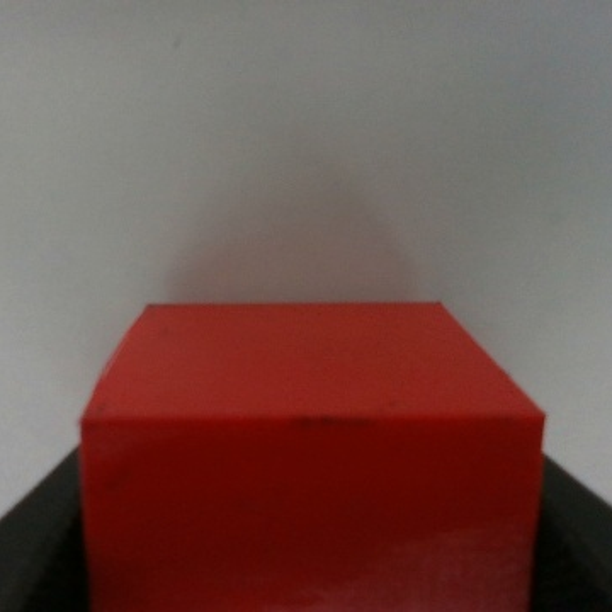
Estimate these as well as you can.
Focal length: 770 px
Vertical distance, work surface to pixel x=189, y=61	0.0 cm.
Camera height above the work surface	13.4 cm.
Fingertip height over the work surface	2.2 cm.
